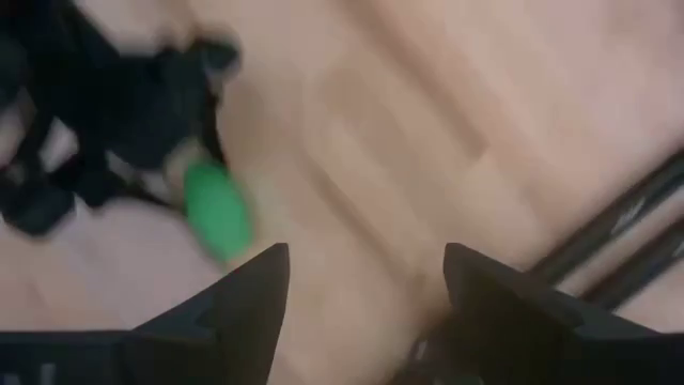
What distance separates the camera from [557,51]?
1.090 ft

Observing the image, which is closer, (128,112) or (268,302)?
(268,302)

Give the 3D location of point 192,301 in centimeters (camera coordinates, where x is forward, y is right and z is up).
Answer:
(6.8, -2.9, -2.1)

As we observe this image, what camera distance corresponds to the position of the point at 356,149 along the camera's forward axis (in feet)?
1.080

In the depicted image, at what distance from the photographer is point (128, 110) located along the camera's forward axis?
0.594 ft

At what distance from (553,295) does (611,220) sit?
0.345 metres

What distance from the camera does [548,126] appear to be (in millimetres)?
336

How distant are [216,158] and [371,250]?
16.5 cm

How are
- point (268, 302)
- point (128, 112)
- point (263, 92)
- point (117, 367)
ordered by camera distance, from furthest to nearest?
point (263, 92) → point (128, 112) → point (268, 302) → point (117, 367)

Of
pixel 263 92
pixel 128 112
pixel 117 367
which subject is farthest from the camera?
pixel 263 92

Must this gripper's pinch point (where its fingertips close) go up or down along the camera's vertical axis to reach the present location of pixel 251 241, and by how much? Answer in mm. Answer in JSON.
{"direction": "down", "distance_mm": 26}

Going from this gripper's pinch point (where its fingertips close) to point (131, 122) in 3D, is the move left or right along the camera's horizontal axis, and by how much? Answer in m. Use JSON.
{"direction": "left", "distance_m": 0.119}

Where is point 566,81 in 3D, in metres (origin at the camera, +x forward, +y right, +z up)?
(0.334, 0.222, 0.110)

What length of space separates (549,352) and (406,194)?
27.4cm

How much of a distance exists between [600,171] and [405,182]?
196 millimetres

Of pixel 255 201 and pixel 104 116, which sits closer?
pixel 104 116

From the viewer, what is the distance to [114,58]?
0.653 feet

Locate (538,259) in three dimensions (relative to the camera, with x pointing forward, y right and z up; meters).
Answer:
(0.343, 0.198, -0.065)

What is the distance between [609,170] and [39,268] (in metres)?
0.561

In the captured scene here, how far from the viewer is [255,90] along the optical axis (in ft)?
1.060

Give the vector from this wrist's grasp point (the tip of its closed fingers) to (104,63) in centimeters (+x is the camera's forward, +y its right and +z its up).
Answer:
(8.4, -14.3, 9.2)

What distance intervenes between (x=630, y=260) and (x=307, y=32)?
38.0cm

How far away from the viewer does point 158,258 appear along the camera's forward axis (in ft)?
1.040

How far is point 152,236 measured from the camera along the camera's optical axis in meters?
0.316

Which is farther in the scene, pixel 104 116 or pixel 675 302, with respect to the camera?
pixel 675 302

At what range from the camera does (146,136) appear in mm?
186

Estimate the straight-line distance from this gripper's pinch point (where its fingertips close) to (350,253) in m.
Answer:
0.228
